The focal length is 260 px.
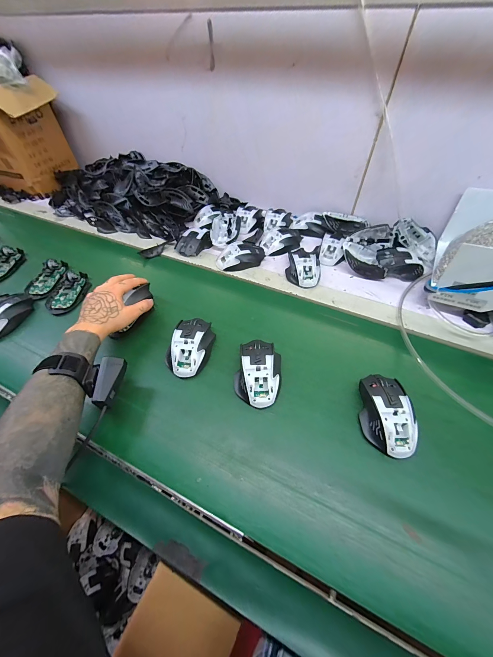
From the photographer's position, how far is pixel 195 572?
288 mm

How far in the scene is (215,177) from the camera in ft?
2.419

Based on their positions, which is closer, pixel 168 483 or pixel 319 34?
pixel 168 483

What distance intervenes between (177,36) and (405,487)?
3.016 feet

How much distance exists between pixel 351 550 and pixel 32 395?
0.406 meters

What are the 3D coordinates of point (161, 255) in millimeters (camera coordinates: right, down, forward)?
(-212, -183, 645)

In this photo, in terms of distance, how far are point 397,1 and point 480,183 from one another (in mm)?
335

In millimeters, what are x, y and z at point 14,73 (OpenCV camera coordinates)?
(-599, -659, 668)

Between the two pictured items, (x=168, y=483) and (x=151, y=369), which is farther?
(x=151, y=369)

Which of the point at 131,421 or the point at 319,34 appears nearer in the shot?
the point at 131,421

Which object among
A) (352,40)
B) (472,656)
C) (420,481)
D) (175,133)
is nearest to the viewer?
(472,656)

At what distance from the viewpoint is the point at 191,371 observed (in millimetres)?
435

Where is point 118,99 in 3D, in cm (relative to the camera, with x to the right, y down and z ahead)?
(-35.0, -62.5, 70.6)

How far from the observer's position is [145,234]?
0.683 m

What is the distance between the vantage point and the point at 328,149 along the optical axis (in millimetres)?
576

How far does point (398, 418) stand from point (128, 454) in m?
0.381

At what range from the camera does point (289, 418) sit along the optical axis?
1.297 ft

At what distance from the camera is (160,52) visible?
0.575 m

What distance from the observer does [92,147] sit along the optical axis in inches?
34.06

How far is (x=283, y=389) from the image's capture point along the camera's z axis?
424mm

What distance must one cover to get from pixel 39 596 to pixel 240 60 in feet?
2.667

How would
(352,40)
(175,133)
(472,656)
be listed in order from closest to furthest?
(472,656) < (352,40) < (175,133)

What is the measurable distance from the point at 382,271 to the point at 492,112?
1.030 ft
